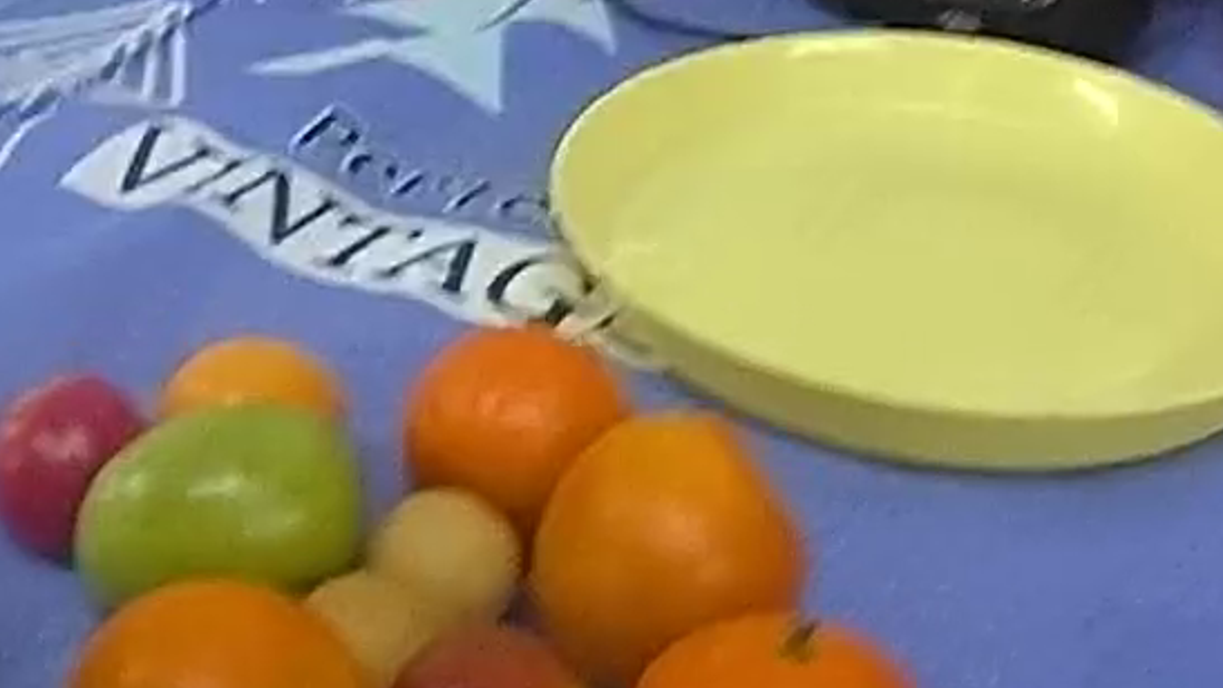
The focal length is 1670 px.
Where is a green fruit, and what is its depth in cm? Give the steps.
Pixel: (249, 497)
Edges: (80, 511), (362, 494)
Size in pixels = sqrt((362 - 80)^2 + (511 - 494)^2) = 283 px
Real size: about 4.6 cm
Depth = focal length * real size / size in pixels = 1670 * 4.6 / 283 = 27.1 cm
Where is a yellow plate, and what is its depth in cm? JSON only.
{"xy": [906, 244], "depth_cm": 38.4}
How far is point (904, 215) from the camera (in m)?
0.40
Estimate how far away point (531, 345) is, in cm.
28.1
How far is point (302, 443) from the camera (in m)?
0.26
